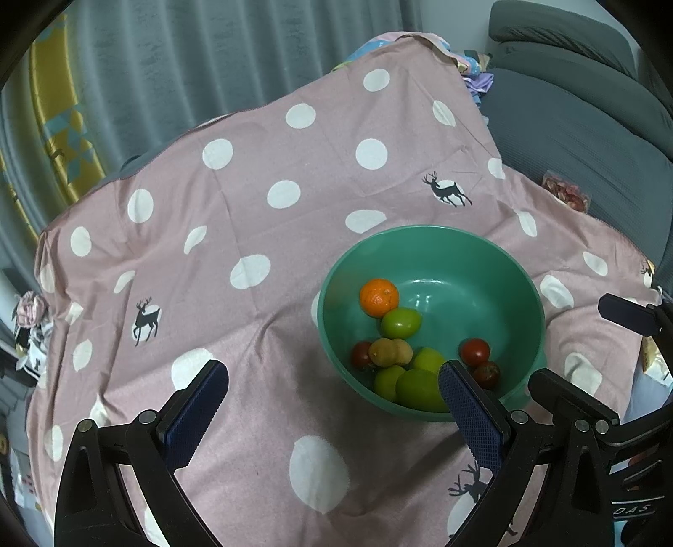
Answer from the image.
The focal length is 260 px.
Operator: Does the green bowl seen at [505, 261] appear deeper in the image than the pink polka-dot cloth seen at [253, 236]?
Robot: no
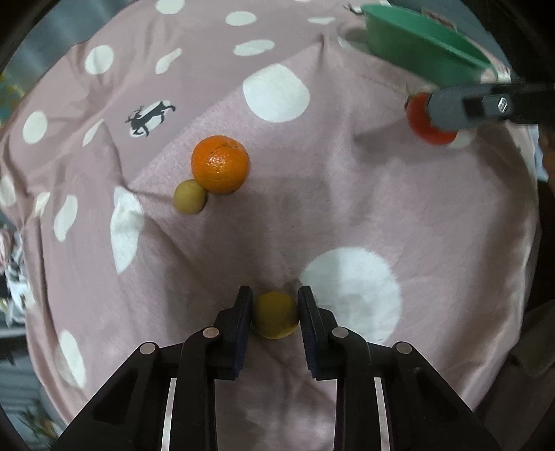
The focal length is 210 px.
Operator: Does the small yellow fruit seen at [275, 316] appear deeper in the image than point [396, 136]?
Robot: no
